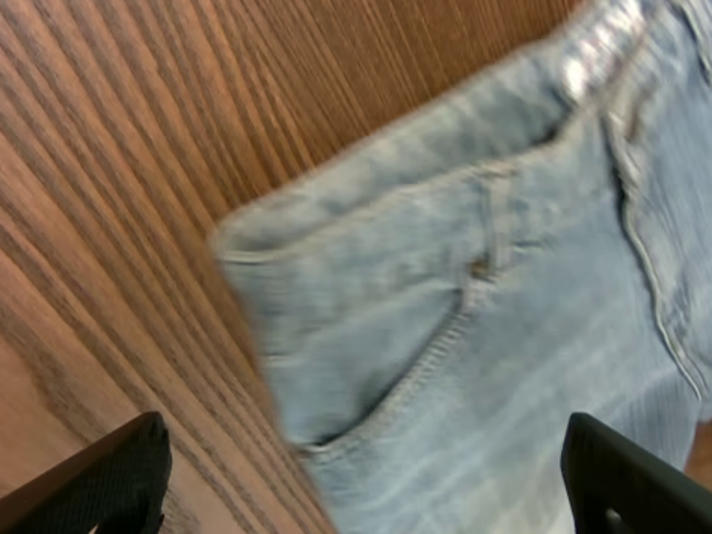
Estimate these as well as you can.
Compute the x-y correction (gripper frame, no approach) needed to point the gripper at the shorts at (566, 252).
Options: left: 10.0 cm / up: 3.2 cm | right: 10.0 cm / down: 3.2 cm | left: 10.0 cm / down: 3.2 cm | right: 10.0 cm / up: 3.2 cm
right: 10.0 cm / down: 3.2 cm
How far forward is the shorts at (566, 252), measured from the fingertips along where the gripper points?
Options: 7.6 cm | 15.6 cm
15.6 cm
